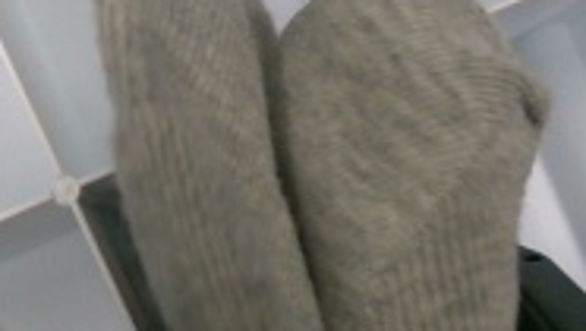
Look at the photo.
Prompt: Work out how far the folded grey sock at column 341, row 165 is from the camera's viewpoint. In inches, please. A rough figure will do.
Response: Roughly 3 in from the viewpoint.

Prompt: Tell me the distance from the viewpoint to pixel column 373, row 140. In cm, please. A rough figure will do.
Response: Somewhere near 7 cm.

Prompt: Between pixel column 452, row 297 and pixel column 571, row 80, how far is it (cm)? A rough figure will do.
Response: About 12 cm, straight-line.

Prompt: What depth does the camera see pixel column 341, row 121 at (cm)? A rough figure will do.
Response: Pixel column 341, row 121 sits about 7 cm away.

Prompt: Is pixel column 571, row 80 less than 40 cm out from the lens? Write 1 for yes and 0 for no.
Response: 1

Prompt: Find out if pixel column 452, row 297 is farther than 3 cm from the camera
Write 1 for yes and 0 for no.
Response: 1

